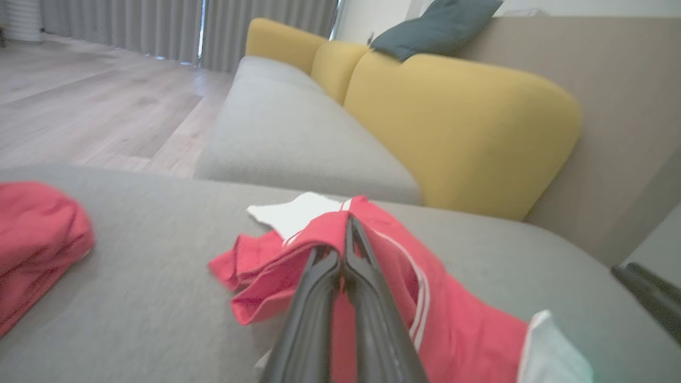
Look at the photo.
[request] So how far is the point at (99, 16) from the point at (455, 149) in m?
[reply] around 3.9 m
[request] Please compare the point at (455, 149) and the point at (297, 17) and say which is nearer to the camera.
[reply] the point at (455, 149)
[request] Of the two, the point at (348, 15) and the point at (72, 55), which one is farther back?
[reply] the point at (348, 15)
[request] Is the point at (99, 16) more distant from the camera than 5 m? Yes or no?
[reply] no
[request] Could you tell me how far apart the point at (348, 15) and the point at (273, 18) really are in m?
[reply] around 0.9 m
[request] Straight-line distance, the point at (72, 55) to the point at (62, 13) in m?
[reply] around 1.0 m
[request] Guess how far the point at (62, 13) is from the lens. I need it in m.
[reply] around 2.5 m
